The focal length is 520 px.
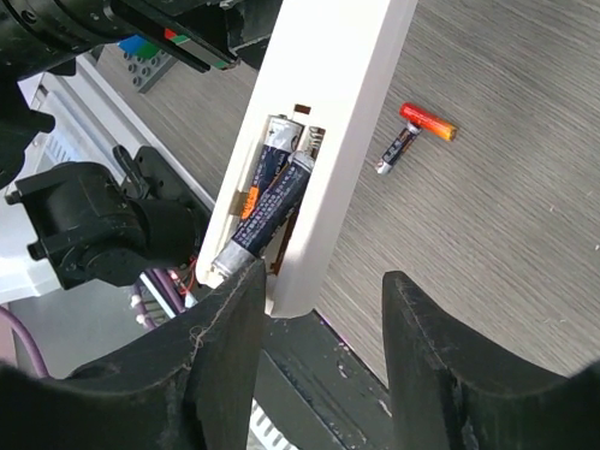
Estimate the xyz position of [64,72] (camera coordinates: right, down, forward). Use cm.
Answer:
(-12.7, -8.2, 28.6)

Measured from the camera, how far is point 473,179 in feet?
1.123

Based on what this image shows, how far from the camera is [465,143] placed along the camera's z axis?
345mm

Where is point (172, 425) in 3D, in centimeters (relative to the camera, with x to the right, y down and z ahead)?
(-1.5, 2.4, 6.3)

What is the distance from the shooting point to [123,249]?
390 millimetres

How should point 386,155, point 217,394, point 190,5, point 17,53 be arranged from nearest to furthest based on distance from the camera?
point 217,394, point 190,5, point 17,53, point 386,155

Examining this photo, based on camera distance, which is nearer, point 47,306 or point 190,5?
point 190,5

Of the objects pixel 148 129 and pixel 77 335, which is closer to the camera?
pixel 148 129

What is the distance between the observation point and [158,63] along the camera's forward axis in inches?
20.17

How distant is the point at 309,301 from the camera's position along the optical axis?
0.505 feet

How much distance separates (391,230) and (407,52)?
129 millimetres

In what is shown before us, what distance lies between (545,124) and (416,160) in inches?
3.49

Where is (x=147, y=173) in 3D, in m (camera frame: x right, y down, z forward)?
(-0.151, -0.051, 0.526)

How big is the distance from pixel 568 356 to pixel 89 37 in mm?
311

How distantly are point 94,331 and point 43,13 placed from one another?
452 mm

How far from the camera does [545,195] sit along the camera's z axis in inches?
12.43

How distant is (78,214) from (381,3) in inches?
11.76

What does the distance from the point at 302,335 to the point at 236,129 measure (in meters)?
0.189

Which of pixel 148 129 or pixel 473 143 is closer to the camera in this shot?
pixel 473 143

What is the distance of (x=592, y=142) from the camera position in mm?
299

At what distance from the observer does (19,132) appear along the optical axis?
0.252m

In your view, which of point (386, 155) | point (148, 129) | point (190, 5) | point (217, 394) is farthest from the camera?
point (148, 129)

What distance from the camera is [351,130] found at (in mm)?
145
